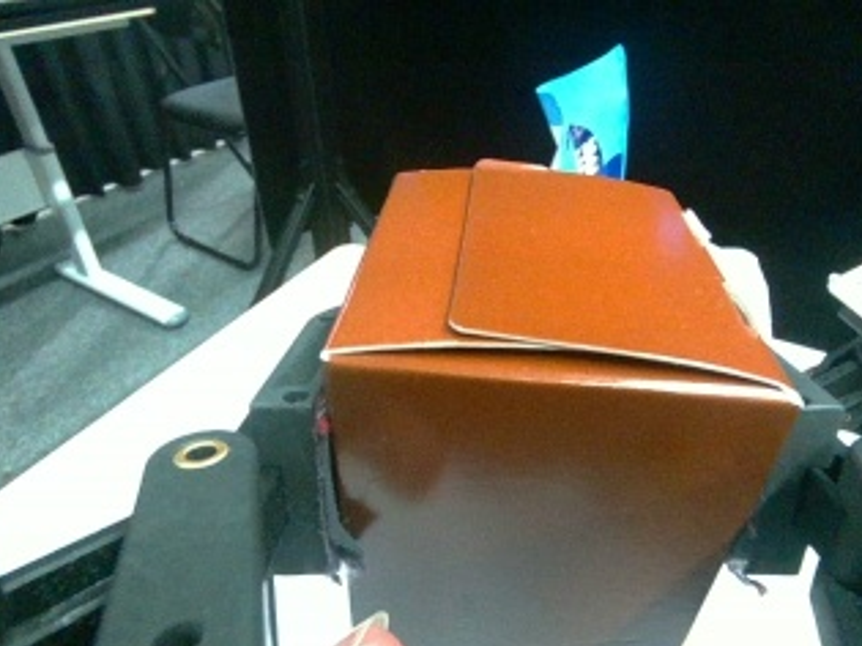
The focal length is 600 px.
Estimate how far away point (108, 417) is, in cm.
46.7
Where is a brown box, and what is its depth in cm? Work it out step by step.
Pixel: (565, 403)
Edges: (332, 409), (797, 409)
Size in pixels = 797 − 332 = 465 px
True size ≈ 5.5 cm
Distance = focal length × true size ÷ size in pixels = 600 × 5.5 ÷ 465 = 7.1 cm
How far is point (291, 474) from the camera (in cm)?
7.8
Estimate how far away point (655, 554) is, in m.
0.082
